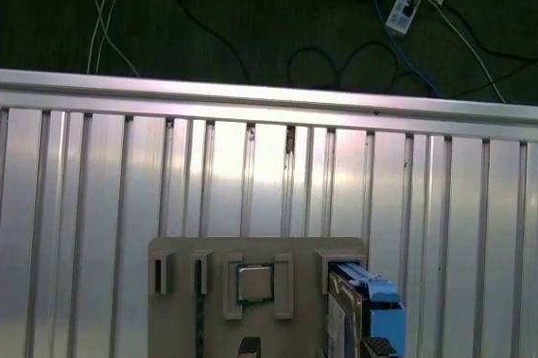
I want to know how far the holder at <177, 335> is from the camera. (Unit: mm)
354 millimetres
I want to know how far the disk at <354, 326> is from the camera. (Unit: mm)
229 millimetres
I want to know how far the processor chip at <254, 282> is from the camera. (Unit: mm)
350 millimetres
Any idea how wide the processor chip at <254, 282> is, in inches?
1.2 inches
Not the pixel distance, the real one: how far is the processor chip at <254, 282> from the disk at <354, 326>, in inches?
5.5 inches
